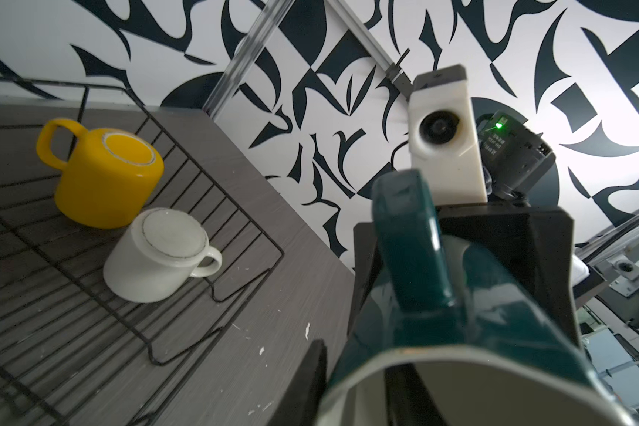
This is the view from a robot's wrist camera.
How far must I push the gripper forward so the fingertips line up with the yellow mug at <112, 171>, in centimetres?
21.2 centimetres
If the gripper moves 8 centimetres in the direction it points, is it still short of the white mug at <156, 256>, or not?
yes
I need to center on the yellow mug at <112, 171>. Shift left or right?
left
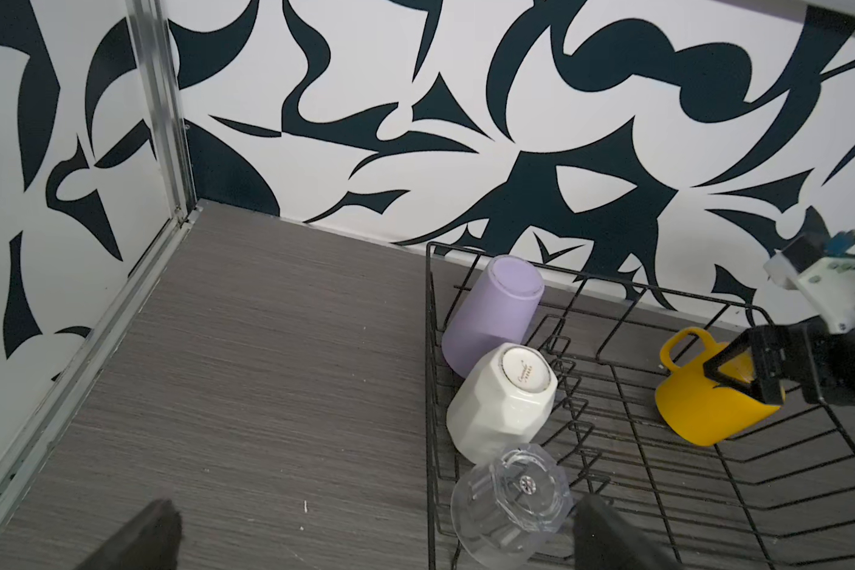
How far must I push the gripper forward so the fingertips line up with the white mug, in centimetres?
21.0 centimetres
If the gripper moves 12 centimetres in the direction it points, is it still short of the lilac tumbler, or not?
yes
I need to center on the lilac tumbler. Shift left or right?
right
